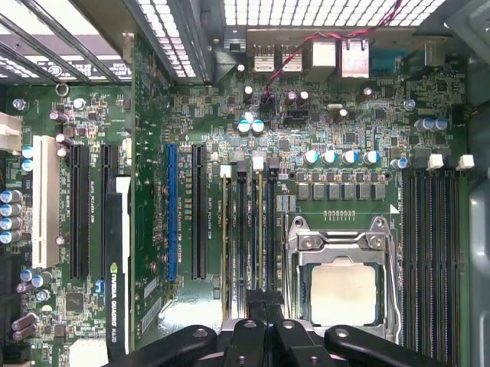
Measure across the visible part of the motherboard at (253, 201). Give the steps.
Real size ≈ 31.0 cm
Endpoints: (18, 202), (466, 201)
Apparent size = sqrt((466 - 18)^2 + (202 - 201)^2) = 448 px
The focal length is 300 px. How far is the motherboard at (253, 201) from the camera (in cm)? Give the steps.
Depth = focal length * real size / apparent size = 300 * 31.0 / 448 = 20.8 cm
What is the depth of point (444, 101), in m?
0.211
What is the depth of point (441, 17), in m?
0.165
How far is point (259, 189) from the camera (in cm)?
19.3
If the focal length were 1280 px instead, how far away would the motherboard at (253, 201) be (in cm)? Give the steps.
Depth = focal length * real size / apparent size = 1280 * 31.0 / 448 = 88.6 cm
